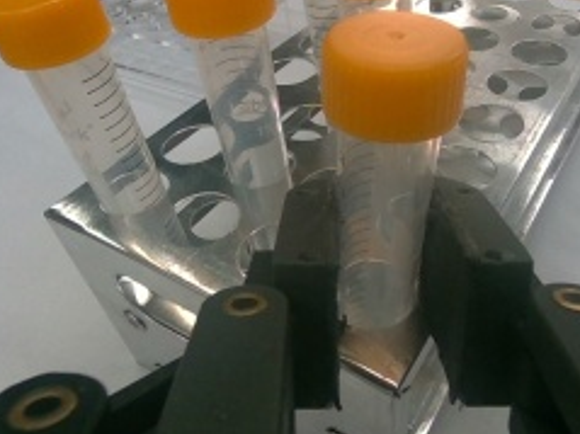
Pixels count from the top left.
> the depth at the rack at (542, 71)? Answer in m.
0.163
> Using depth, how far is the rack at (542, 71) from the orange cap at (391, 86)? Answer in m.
0.127
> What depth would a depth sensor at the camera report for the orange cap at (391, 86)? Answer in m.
0.062
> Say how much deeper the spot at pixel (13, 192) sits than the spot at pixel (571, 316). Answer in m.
0.207
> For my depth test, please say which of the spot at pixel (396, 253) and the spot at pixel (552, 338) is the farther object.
spot at pixel (396, 253)
